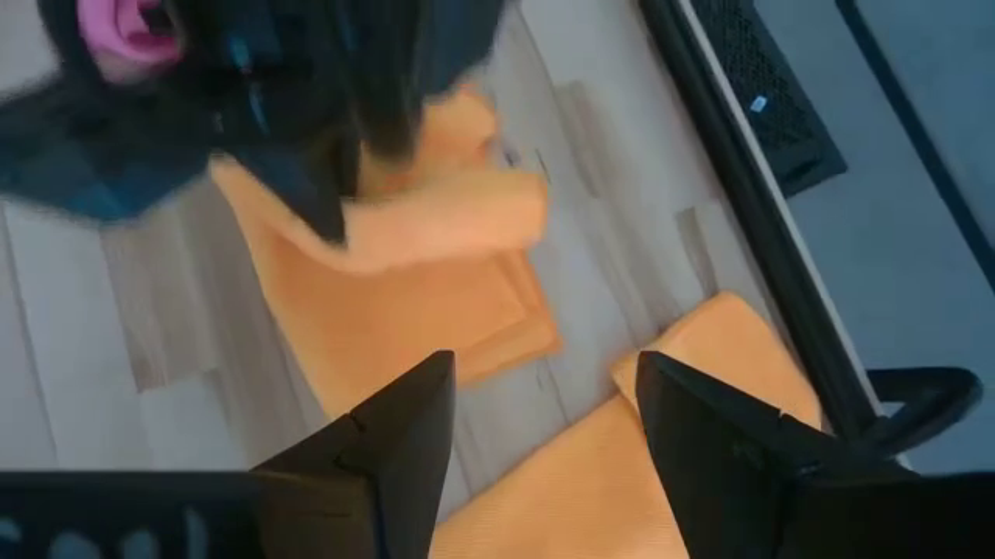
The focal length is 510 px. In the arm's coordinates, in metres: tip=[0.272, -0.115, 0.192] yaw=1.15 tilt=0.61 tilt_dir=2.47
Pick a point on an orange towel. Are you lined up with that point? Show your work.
Orange towel: pixel (426, 288)
Going straight down, the gripper lands at: (459, 391)
Offset right in the image ≈ -0.022 m
Offset up in the image ≈ 0.064 m
Image right, in the arm's axes = (cos(yaw), sin(yaw)) = (cos(1.15), sin(1.15)) = (0.408, 0.913)
Image up, in the arm's axes = (-sin(yaw), cos(yaw)) = (-0.913, 0.408)
Move = offset right × image right + offset up × image up = -0.022 × (0.408, 0.913) + 0.064 × (-0.913, 0.408) = (-0.067, 0.006) m
New position = tip + move = (0.272, -0.115) + (-0.067, 0.006) = (0.205, -0.109) m
Distance to move = √((-0.067)² + 0.006²) = 0.067 m
Lined up (within 0.02 m)? 0.067 ≥ 0.02, so no
